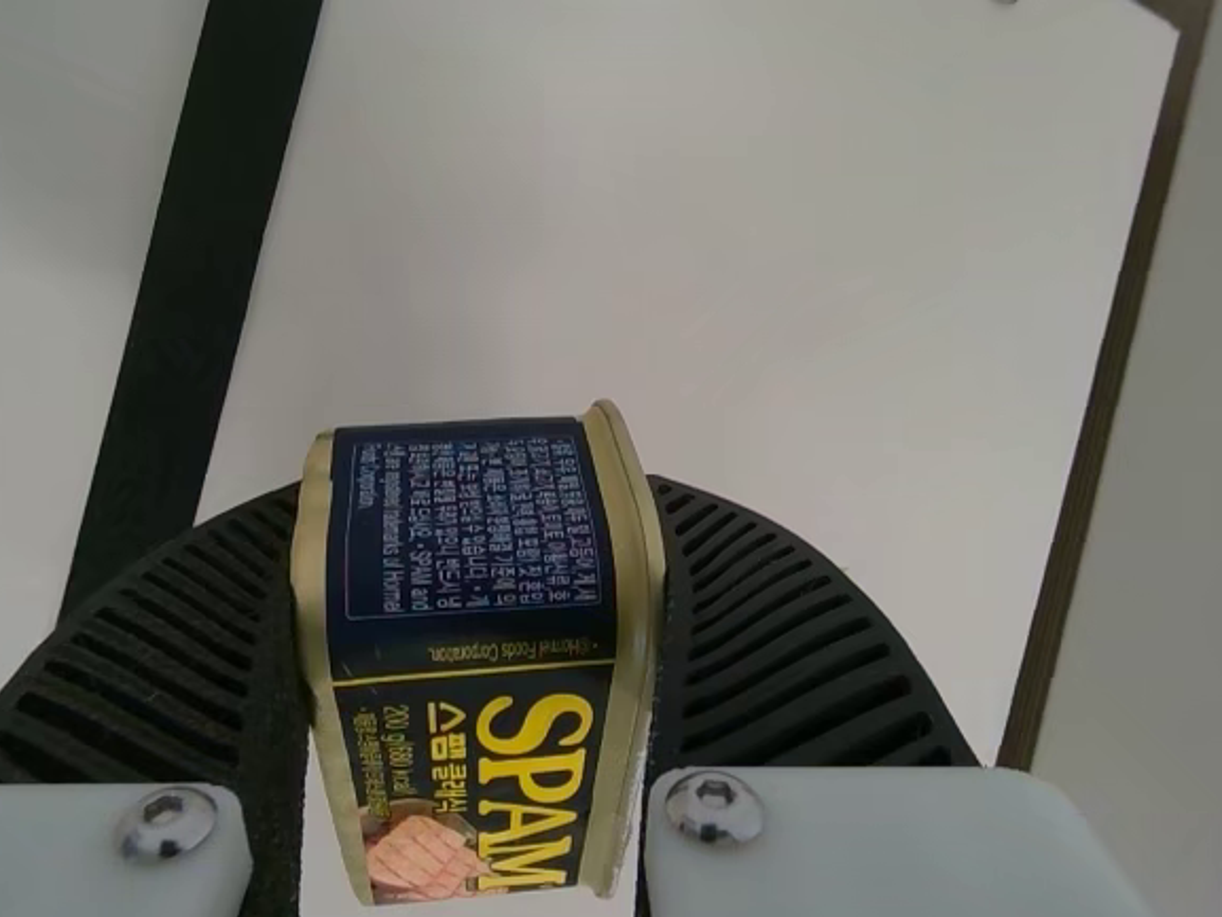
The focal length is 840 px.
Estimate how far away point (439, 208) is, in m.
0.21
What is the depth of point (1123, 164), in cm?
28.7
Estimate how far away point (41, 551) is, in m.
0.19
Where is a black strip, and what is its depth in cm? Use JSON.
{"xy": [208, 278], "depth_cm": 19.4}
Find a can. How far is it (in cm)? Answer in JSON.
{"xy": [471, 560], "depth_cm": 10.2}
